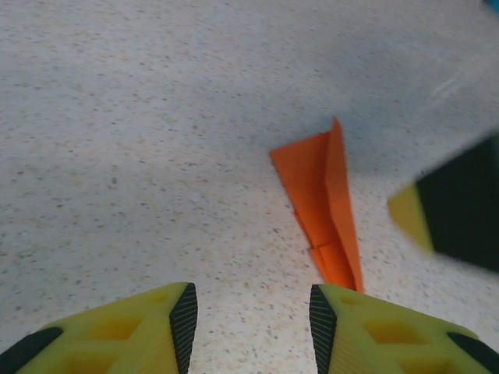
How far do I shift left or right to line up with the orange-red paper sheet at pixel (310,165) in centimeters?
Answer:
right: 5.4
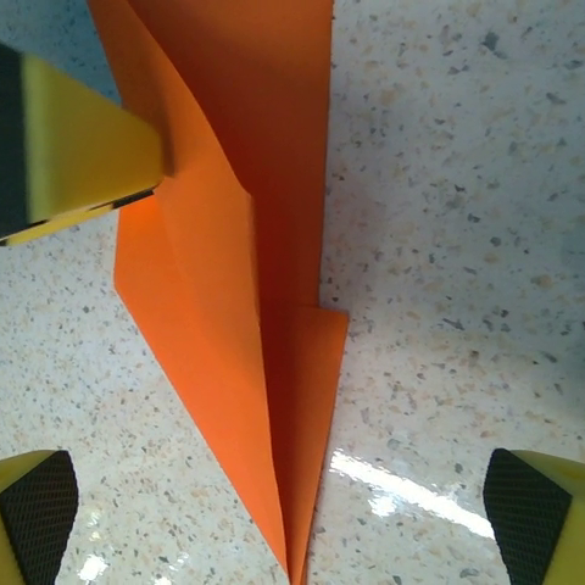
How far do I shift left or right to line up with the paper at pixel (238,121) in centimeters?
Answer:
left: 1.3
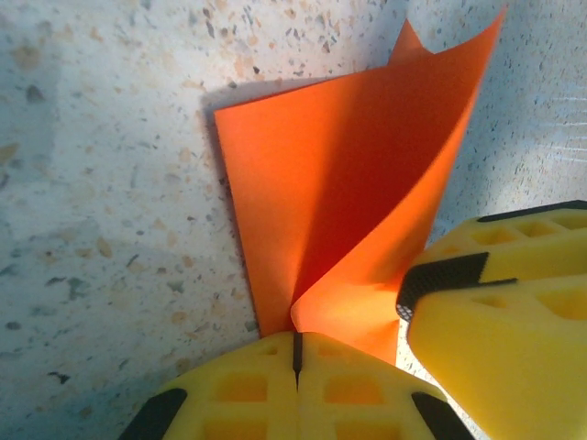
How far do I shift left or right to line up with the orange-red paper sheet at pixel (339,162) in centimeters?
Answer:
right: 1.0
